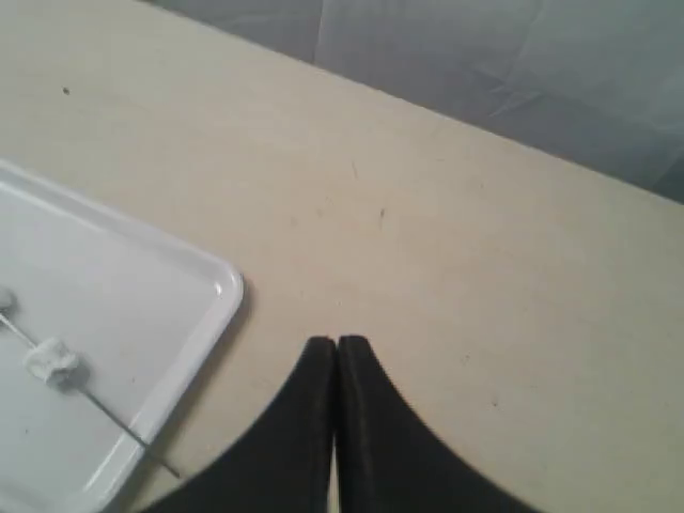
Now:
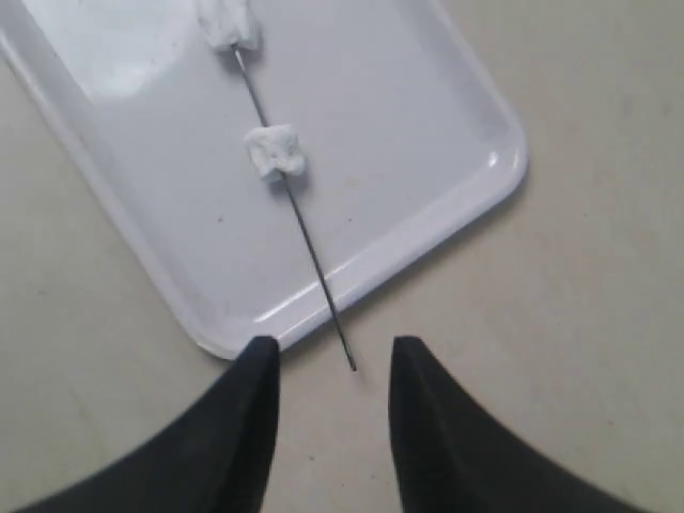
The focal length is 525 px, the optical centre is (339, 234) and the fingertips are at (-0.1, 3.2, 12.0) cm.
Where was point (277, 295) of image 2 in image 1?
[94, 460]
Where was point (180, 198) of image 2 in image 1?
out of view
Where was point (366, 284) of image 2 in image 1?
[164, 413]
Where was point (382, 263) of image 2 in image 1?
[169, 393]
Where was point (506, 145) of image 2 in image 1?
[222, 276]
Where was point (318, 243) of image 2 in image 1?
[114, 407]
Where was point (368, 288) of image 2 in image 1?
[166, 414]
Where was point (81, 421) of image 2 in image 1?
out of view
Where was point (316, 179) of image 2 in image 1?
[94, 364]
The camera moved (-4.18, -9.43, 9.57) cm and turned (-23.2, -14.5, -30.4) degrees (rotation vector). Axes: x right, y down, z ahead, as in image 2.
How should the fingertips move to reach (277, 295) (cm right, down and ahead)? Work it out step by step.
In image 1: (94, 460)
Lens distortion: small
With the camera's turn undone = (94, 460) rotated by (23.2, 14.5, 30.4) degrees = (227, 133)
Disparity in y = 133 - 295 = -162 px
Pixels from centre = 133 - 234 = -101 px
Depth = (focal length * move down - pixels from centre * move ahead) / disparity = (525 * (-9.43) - (-101) * 9.57) / (-162) = (-4950.75 - (-966.57)) / (-162) = -3984.18 / (-162) = 24.6 cm
Right of the camera = (x - centre x) * depth / focal length = (277 - 339) * 24.6 / 525 = -2.9 cm
Down from the camera = (y - centre y) * depth / focal length = (295 - 234) * 24.6 / 525 = 2.9 cm
From the fingertips = (right, down, depth) - fingertips = (-2.9, 2.9, 24.6) - (-0.1, 3.2, 12.0) = (-2.8, -0.3, 12.6) cm
Between the fingers? no
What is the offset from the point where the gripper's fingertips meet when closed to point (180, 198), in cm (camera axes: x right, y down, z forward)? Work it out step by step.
In image 1: out of view, so can't triangulate
Estimated depth ≈ 24.4 cm
Right of the camera = (x - centre x) * depth / focal length = (180 - 339) * 24.4 / 525 = -7.4 cm
Down from the camera = (y - centre y) * depth / focal length = (198 - 234) * 24.4 / 525 = -1.7 cm
From the fingertips = (right, down, depth) - fingertips = (-7.4, -1.7, 24.4) - (-0.1, 3.2, 12.0) = (-7.3, -4.9, 12.4) cm
Between the fingers? no
